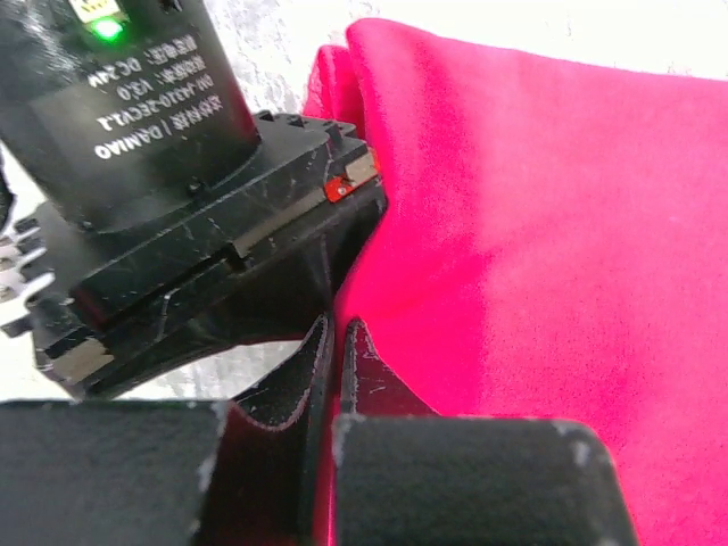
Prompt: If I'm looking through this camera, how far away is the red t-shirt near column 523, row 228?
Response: I'd estimate 168 mm.

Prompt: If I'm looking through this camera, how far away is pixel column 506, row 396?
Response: I'd estimate 163 mm.

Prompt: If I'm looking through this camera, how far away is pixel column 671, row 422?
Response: I'd estimate 176 mm.

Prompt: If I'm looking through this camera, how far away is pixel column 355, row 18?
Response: I'd estimate 204 mm.

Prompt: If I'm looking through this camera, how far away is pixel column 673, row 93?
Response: I'd estimate 180 mm.

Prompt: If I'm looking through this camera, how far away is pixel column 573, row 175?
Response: I'd estimate 173 mm.

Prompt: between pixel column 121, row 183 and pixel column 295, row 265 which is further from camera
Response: Pixel column 295, row 265 sits farther back.

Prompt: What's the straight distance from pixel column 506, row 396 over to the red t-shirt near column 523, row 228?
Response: approx 63 mm

